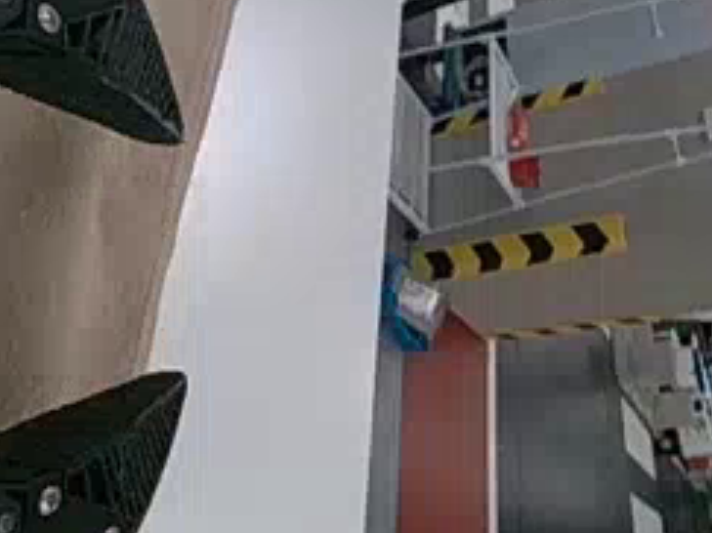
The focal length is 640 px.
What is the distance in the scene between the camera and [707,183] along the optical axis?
1.93 m

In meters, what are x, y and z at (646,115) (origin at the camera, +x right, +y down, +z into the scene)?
(1.032, -0.537, 2.162)

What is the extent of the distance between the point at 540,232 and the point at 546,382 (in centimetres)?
208.6

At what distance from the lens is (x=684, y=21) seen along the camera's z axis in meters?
2.22

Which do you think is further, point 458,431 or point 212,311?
point 458,431

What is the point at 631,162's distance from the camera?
82.58 inches

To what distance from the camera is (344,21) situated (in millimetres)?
531

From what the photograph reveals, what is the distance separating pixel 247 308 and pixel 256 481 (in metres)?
0.10

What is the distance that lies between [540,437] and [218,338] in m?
3.64

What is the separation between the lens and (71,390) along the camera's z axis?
0.843ft

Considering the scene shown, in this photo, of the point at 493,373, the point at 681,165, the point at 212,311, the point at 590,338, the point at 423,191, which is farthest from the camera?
the point at 590,338

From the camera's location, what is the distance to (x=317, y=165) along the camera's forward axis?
46.5 cm

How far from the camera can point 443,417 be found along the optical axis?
8.582 feet

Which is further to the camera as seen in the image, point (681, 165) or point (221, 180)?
point (681, 165)

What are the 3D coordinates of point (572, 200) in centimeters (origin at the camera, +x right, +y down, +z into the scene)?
(76.0, -23.1, 216.2)

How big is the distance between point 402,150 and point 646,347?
17.377ft

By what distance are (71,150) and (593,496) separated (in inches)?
195.58

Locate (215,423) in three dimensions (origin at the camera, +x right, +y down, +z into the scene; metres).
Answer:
(-0.072, 0.082, 0.342)

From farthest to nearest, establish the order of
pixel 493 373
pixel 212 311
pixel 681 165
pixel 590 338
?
pixel 590 338, pixel 493 373, pixel 681 165, pixel 212 311

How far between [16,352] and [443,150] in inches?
96.20

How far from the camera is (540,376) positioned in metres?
3.88

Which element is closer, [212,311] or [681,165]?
[212,311]

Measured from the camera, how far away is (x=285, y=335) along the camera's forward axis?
404 millimetres
